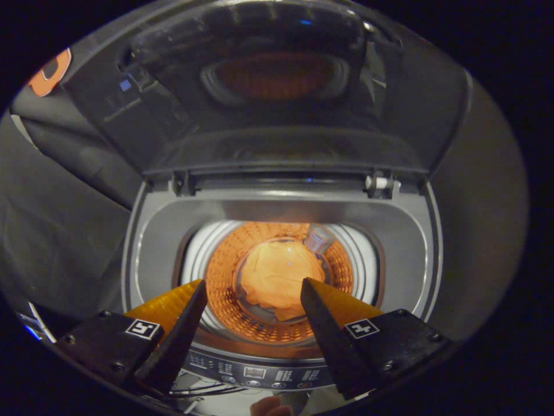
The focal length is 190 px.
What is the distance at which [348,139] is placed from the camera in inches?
6.17

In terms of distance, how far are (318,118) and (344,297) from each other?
0.529ft

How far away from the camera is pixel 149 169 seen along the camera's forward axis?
205 millimetres

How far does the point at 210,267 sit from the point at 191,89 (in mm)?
268

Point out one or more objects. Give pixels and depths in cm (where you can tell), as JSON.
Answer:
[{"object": "crumpled light cloth", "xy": [280, 275]}, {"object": "perforated drum", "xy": [221, 272], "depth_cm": 26.4}, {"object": "plain wall", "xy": [481, 230]}, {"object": "top-loading washing machine", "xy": [400, 255], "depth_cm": 18.3}]

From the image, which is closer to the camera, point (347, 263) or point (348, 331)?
point (348, 331)

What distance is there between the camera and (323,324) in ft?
0.30

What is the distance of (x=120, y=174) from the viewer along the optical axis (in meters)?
0.57

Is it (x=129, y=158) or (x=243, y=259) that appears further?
(x=243, y=259)

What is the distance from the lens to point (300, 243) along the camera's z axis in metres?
0.28

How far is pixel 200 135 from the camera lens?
16.0cm

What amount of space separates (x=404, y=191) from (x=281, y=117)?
0.550 feet

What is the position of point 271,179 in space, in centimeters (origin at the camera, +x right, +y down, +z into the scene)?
(-0.6, -3.7, 21.0)

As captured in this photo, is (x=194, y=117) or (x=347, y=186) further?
(x=347, y=186)

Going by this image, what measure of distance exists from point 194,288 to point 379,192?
0.21 m

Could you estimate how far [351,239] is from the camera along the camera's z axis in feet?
0.81

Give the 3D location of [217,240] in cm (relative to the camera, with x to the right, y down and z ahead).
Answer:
(-9.0, 5.6, 26.8)

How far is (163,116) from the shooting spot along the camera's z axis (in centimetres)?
13.2
